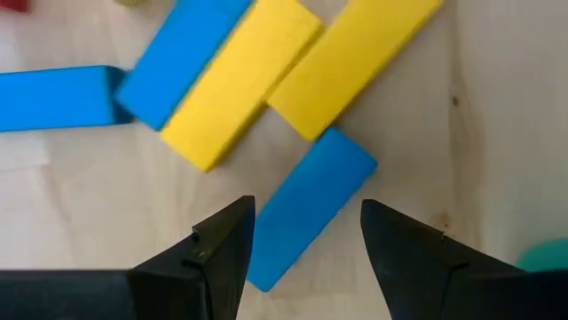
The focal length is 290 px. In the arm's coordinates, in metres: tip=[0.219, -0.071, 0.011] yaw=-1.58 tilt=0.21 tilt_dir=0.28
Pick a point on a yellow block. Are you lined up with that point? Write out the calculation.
Yellow block: at (375, 26)
Where the gripper would land: (312, 205)
Error right in the picture ≈ 0.022 m
Error up in the picture ≈ 0.069 m
Picture right, in the arm's axes = (cos(yaw), sin(yaw)) = (cos(-1.58), sin(-1.58)) = (-0.009, -1.000)
Picture up, in the arm's axes = (-sin(yaw), cos(yaw)) = (1.000, -0.009)
Move = error right × picture right + error up × picture up = 0.022 × (-0.009, -1.000) + 0.069 × (1.000, -0.009) = (0.069, -0.023) m
New position = tip + move = (0.219, -0.071) + (0.069, -0.023) = (0.288, -0.094) m
Length of the move = √(0.069² + (-0.023)²) = 0.073 m
Lined up (within 0.02 m)? 0.073 ≥ 0.02, so no
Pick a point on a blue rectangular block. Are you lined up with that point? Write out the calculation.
Blue rectangular block: at (56, 98)
Where the gripper would land: (312, 205)
Error right in the picture ≈ -0.109 m
Error up in the picture ≈ 0.045 m
Picture right, in the arm's axes = (cos(yaw), sin(yaw)) = (cos(-1.58), sin(-1.58)) = (-0.009, -1.000)
Picture up, in the arm's axes = (-sin(yaw), cos(yaw)) = (1.000, -0.009)
Move = error right × picture right + error up × picture up = -0.109 × (-0.009, -1.000) + 0.045 × (1.000, -0.009) = (0.046, 0.109) m
New position = tip + move = (0.219, -0.071) + (0.046, 0.109) = (0.265, 0.038) m
Length of the move = √(0.046² + 0.109²) = 0.118 m
Lined up (within 0.02 m)? 0.118 ≥ 0.02, so no
